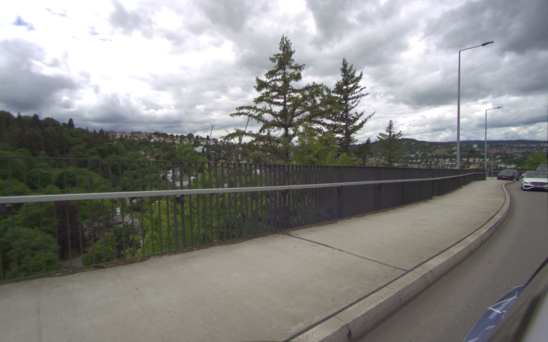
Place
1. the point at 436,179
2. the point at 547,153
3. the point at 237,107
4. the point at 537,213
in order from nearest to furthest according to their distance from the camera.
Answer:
the point at 537,213
the point at 436,179
the point at 237,107
the point at 547,153

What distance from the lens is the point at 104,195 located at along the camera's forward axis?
3.43 m

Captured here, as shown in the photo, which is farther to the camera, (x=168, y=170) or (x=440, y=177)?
(x=440, y=177)

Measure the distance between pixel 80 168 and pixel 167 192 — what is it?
1062 mm

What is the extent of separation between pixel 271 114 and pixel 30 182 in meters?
15.3

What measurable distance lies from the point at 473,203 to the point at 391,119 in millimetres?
16644

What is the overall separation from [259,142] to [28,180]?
1723 cm

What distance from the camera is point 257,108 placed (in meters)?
17.1

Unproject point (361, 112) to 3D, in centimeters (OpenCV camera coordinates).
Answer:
(759, -444, 2356)

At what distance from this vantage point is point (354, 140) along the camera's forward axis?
2274cm

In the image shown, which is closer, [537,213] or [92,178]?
[92,178]

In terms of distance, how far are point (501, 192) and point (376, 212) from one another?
40.9ft

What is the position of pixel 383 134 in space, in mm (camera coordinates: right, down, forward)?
(10497, -3013, 26345)

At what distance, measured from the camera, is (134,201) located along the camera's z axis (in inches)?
147

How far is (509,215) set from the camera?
30.0 ft

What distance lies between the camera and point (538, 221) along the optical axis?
27.2 feet

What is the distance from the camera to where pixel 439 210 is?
8791 millimetres

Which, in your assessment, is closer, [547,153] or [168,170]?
[168,170]

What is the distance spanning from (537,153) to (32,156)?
8769 cm

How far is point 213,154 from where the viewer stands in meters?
13.0

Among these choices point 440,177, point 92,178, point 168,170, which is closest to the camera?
point 92,178

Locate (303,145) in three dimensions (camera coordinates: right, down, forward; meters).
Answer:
(1.25, -0.82, 10.72)

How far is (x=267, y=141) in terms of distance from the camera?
16239 mm
